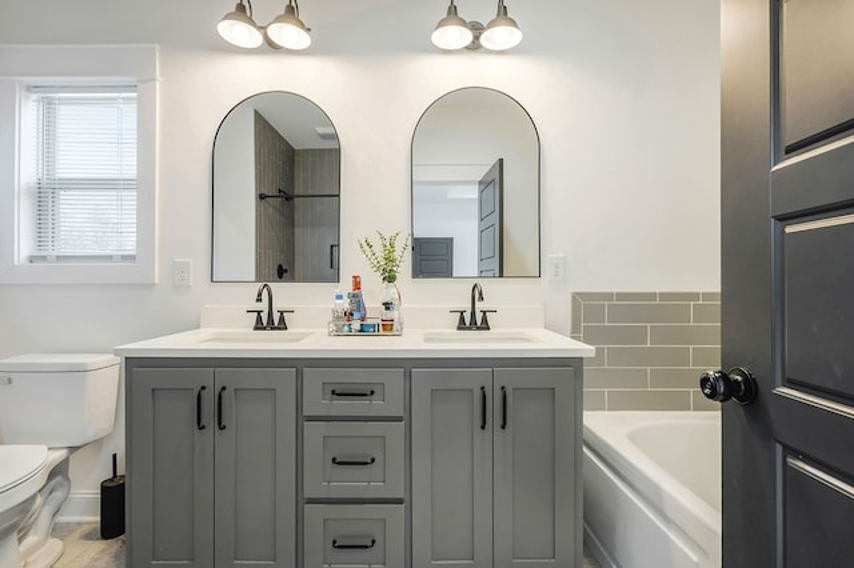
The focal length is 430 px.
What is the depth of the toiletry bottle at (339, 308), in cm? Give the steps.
Edge pixels: (339, 289), (339, 333)
Actual size parallel to the image plane ≈ 18.1 cm
Size in the image = 333 - 289 = 44 px
Distance from the camera = focal length × actual size / size in the image = 430 × 18.1 / 44 = 176.9 cm
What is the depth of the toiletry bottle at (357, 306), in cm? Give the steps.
Edge pixels: (356, 274), (357, 332)
Actual size parallel to the image plane ≈ 24.0 cm
Size in the image = √((357 - 356)² + (332 - 274)²) = 58 px
Distance from the camera = focal length × actual size / size in the image = 430 × 24.0 / 58 = 177.9 cm
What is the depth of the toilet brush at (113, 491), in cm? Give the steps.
Edge pixels: (112, 453), (112, 539)
Actual size parallel to the image plane ≈ 36.0 cm
Size in the image = 539 - 453 = 86 px
Distance from the camera = focal length × actual size / size in the image = 430 × 36.0 / 86 = 180.0 cm
